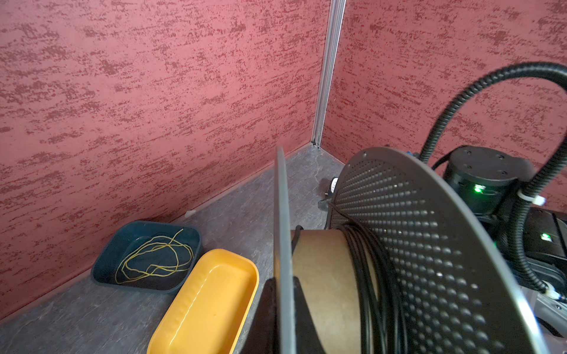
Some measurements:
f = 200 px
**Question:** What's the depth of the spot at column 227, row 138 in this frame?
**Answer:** Roughly 63.5 centimetres.

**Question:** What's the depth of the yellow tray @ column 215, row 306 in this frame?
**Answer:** Roughly 49.1 centimetres.

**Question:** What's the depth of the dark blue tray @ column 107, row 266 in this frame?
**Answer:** Roughly 51.6 centimetres.

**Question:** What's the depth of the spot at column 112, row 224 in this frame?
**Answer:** Roughly 54.0 centimetres.

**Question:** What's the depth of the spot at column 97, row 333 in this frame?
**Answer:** Roughly 45.6 centimetres.

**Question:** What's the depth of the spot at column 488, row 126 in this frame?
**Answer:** Roughly 49.0 centimetres.

